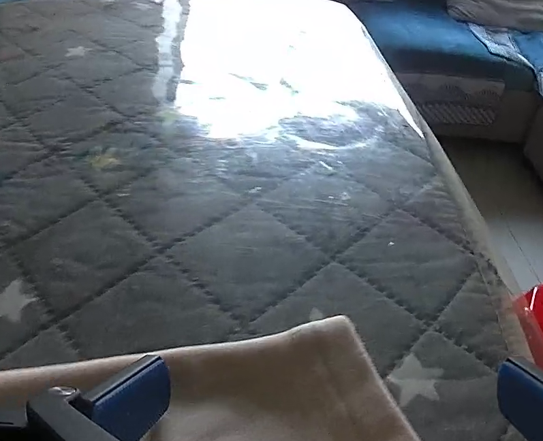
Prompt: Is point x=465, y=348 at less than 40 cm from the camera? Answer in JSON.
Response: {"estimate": true}

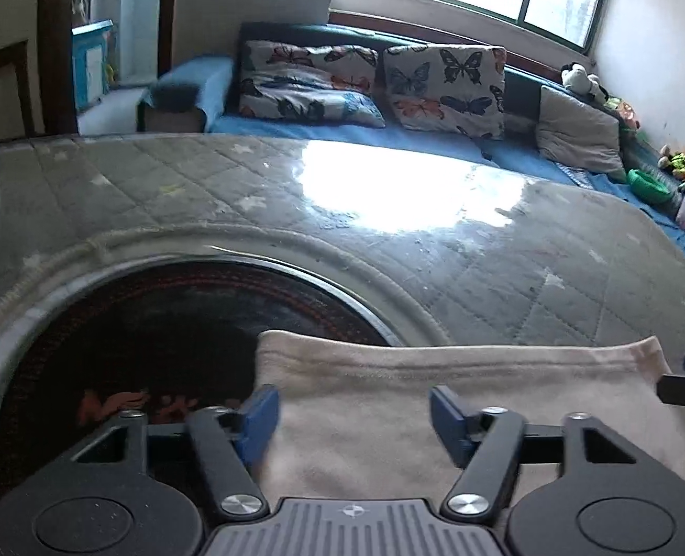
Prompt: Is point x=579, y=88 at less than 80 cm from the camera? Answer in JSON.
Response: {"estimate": false}

